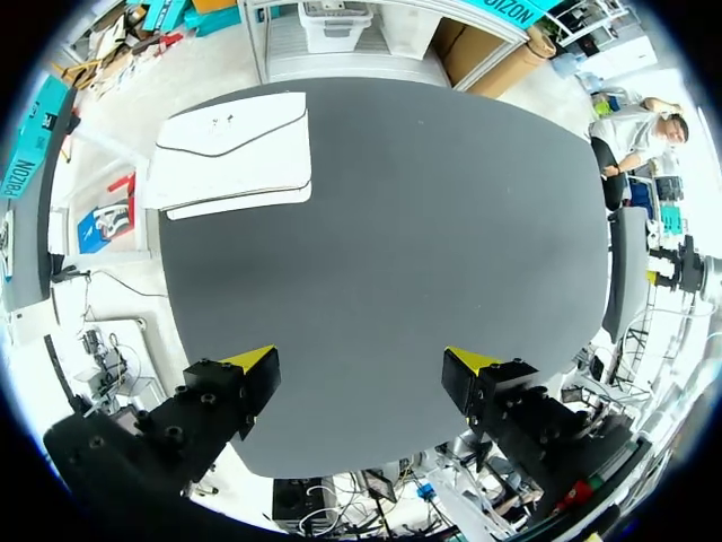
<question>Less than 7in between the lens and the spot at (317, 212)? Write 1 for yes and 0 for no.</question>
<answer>0</answer>
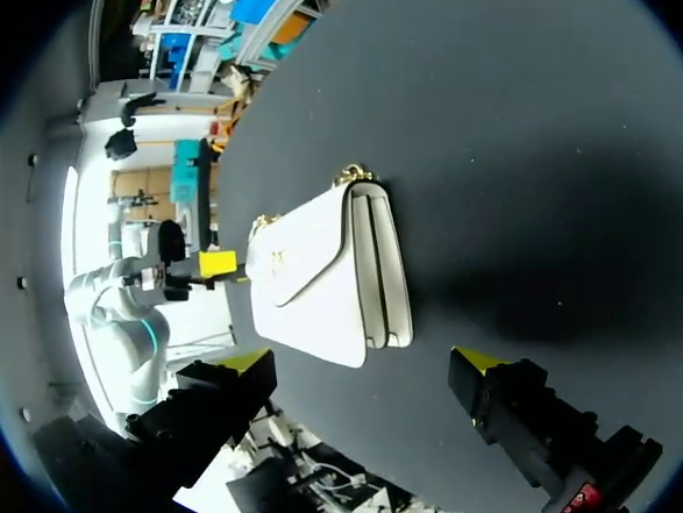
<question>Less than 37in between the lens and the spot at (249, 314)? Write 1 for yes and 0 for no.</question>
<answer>1</answer>
